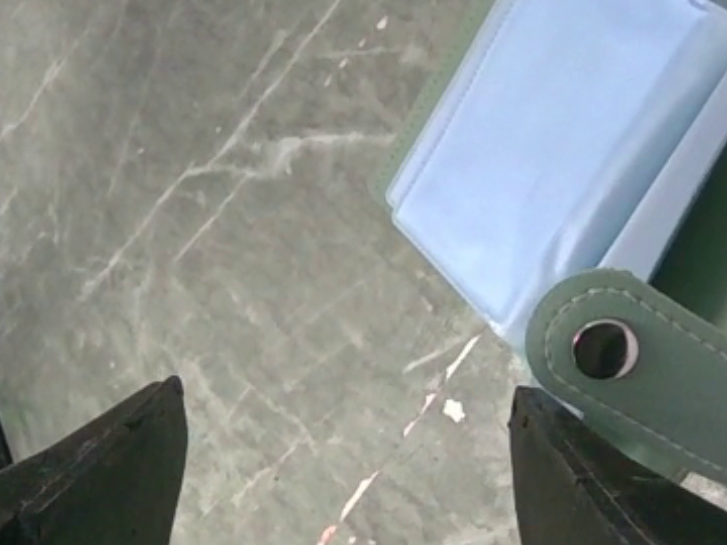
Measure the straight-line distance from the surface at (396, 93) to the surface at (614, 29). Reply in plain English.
Straight-line distance, the surface at (396, 93) to the surface at (614, 29): 8.7 centimetres.

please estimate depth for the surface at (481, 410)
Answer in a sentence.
Measured from the camera, the surface at (481, 410) is 24.5 centimetres away.

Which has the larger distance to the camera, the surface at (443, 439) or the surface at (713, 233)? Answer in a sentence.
As for the surface at (443, 439) and the surface at (713, 233), the farther away is the surface at (443, 439).

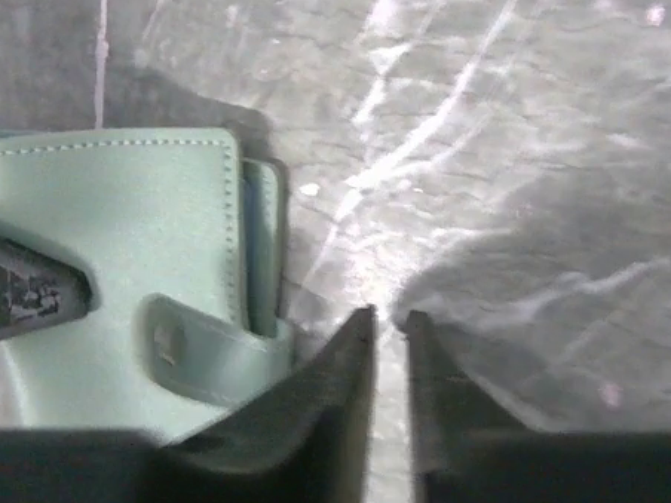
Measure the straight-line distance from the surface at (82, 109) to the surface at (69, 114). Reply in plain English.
Straight-line distance, the surface at (82, 109) to the surface at (69, 114): 0.7 centimetres.

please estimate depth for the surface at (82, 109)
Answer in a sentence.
Measured from the camera, the surface at (82, 109) is 20.5 centimetres away.

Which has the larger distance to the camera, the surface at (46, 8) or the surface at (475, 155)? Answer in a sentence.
As for the surface at (46, 8) and the surface at (475, 155), the farther away is the surface at (46, 8).

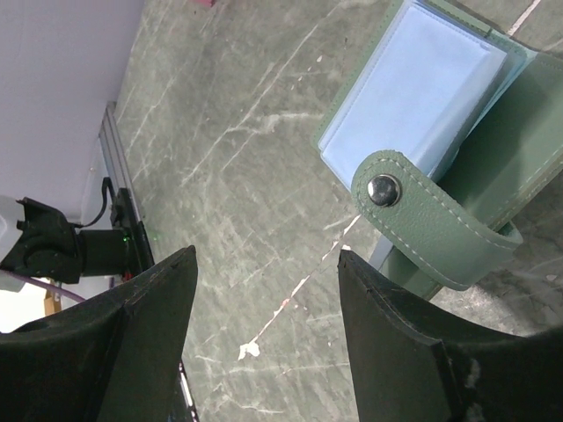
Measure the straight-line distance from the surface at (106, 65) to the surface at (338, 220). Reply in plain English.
Straight-line distance, the surface at (106, 65) to the surface at (338, 220): 55.1 centimetres.

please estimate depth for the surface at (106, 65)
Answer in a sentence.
Measured from the camera, the surface at (106, 65) is 61.3 centimetres away.

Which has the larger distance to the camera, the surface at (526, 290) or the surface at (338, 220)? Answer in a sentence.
As for the surface at (526, 290) and the surface at (338, 220), the farther away is the surface at (338, 220).

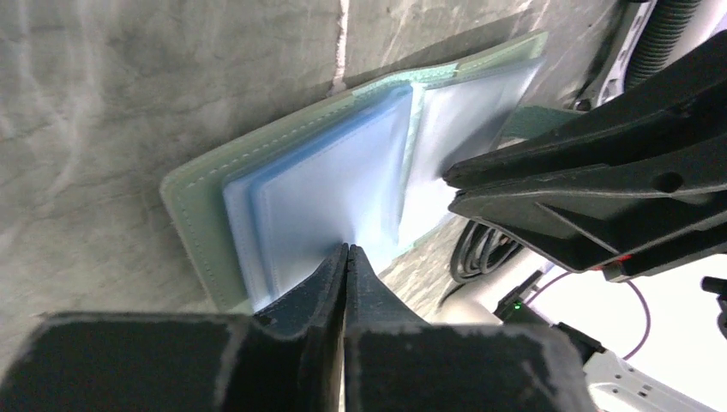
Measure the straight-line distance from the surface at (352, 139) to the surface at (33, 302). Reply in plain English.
Straight-line distance, the surface at (352, 139) to the surface at (33, 302): 9.0 centimetres.

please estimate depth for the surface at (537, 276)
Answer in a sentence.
Measured from the camera, the surface at (537, 276) is 61.6 centimetres away.

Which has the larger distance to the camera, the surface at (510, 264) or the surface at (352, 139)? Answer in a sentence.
As for the surface at (510, 264) and the surface at (352, 139), the farther away is the surface at (510, 264).

